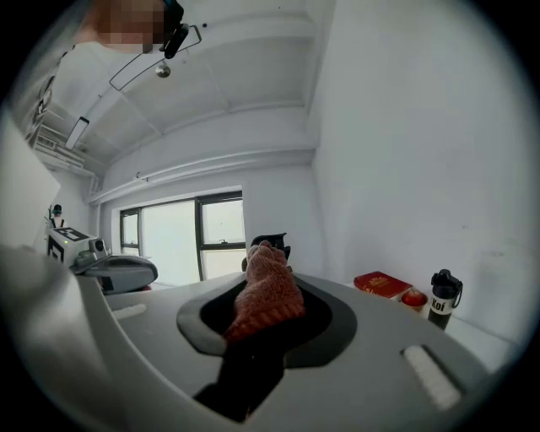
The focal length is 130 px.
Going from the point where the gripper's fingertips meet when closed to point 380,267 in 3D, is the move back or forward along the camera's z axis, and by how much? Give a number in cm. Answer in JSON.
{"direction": "forward", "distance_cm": 48.4}

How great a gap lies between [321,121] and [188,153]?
1.982m

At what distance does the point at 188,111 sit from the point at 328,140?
2.451 metres

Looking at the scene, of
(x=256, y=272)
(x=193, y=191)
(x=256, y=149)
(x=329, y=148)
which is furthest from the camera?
(x=193, y=191)

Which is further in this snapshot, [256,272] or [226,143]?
[226,143]

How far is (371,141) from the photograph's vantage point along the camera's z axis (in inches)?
22.66

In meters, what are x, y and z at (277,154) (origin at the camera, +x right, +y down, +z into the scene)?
(0.095, -0.714, 1.544)

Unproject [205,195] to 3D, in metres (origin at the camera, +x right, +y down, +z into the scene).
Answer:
(-1.126, -0.272, 2.089)

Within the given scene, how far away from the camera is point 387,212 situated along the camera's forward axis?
54.1 cm

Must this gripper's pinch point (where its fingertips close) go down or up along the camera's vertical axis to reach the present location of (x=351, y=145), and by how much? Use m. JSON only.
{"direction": "up", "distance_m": 0.534}

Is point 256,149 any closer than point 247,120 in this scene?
Yes

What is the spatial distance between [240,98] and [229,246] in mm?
2550

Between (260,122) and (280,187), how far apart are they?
3.663ft

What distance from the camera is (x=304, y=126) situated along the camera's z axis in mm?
1751

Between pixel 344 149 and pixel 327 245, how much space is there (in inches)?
42.32

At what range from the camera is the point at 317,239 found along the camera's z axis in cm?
164.9

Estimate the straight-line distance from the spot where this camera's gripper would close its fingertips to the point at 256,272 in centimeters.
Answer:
3.7

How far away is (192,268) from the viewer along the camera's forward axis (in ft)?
6.523

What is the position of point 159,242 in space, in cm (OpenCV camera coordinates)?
(-226.6, 65.7, 211.1)

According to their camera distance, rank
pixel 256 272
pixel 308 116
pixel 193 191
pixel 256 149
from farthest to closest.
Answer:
pixel 193 191 > pixel 308 116 > pixel 256 149 > pixel 256 272

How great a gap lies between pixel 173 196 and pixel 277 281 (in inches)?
100.35

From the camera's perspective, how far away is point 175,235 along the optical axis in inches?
83.06

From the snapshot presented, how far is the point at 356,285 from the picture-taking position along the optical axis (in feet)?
1.901

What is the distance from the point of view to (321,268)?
1585 mm

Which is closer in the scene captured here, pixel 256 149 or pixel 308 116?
pixel 256 149

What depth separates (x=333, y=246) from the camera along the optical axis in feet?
4.216

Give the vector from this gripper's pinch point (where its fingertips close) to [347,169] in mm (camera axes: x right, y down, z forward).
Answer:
(628, -387, 798)
